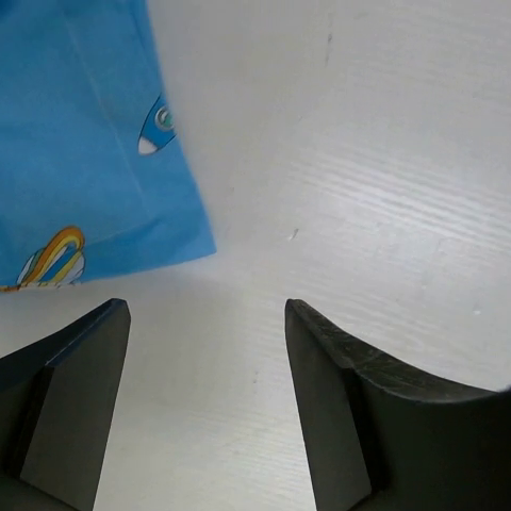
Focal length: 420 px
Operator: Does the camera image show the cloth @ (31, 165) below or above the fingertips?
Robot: Above
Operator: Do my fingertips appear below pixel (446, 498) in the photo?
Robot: No
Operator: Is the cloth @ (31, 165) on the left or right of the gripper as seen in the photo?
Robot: Left
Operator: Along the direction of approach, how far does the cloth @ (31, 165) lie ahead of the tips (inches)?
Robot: 3.3 in
